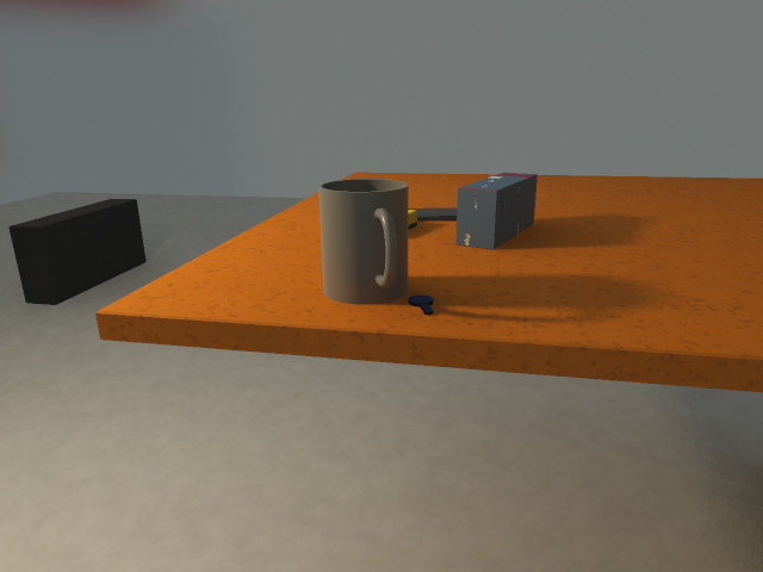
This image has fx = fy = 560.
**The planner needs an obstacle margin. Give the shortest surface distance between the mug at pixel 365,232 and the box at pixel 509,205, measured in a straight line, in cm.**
~16.7 cm

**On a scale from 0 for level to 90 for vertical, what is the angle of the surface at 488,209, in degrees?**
~90 degrees

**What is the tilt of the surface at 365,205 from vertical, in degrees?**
~0 degrees

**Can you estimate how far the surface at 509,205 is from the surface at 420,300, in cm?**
~27.7 cm

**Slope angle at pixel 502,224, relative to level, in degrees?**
~90 degrees

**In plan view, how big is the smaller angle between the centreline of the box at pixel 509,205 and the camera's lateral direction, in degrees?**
~59 degrees

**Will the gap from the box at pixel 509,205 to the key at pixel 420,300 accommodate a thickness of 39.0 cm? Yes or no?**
No

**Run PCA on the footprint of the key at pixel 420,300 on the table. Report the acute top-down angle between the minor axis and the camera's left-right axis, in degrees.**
~9 degrees

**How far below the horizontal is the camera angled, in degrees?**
~19 degrees

